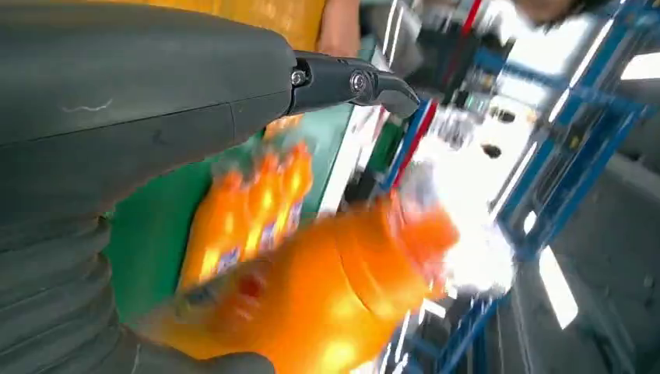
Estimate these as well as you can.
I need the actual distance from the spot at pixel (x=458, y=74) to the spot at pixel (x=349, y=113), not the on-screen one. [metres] 1.094
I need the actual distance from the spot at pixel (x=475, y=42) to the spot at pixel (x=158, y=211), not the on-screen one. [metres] 1.613
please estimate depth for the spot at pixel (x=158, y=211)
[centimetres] 35.0
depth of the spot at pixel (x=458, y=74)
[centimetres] 172.7
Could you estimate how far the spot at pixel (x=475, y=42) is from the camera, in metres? 1.538
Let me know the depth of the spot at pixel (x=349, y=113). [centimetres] 89.8
